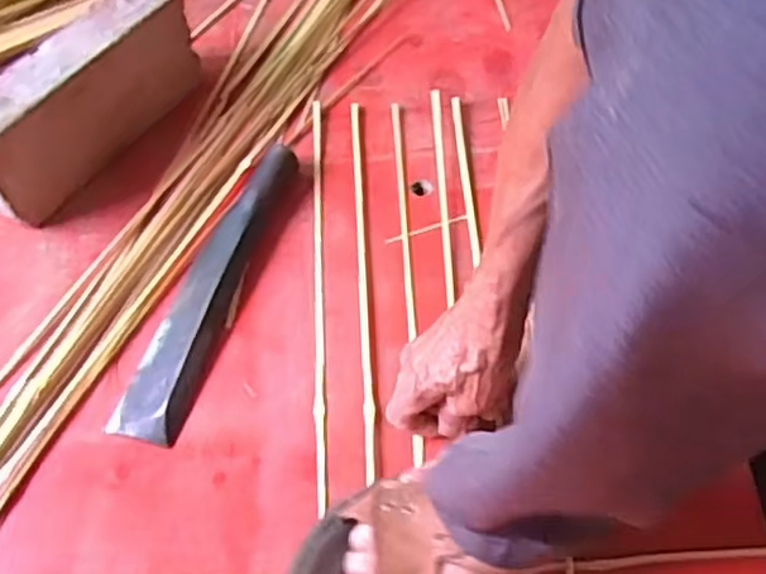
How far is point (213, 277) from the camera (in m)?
0.62
